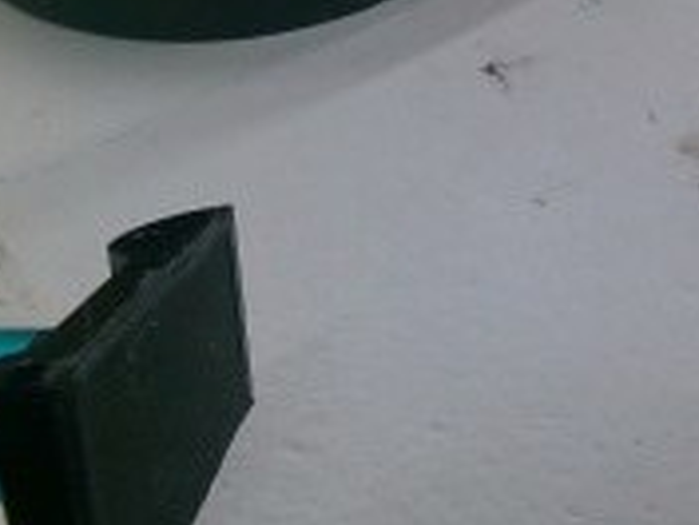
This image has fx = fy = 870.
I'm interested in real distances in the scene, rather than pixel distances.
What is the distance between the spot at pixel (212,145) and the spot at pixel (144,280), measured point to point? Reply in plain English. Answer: A straight line from the spot at pixel (212,145) to the spot at pixel (144,280) would be 4.3 in long.
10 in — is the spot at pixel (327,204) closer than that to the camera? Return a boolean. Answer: true
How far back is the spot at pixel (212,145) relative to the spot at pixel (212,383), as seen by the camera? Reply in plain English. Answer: From the camera, the spot at pixel (212,145) is more distant than the spot at pixel (212,383) by 3.7 in.
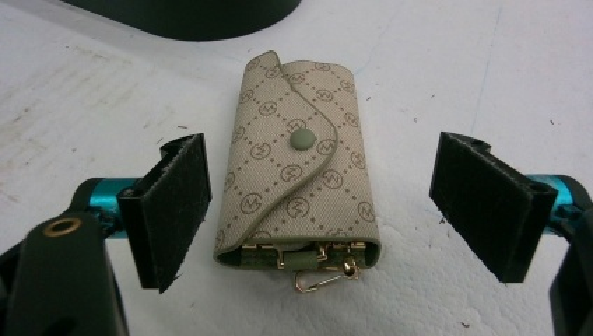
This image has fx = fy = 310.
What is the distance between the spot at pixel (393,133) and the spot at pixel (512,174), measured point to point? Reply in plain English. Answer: A straight line from the spot at pixel (393,133) to the spot at pixel (512,174) would be 3.5 in long.
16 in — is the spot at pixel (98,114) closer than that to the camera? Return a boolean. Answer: true
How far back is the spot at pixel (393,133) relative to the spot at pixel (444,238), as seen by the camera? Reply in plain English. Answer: From the camera, the spot at pixel (393,133) is more distant than the spot at pixel (444,238) by 1.3 in.
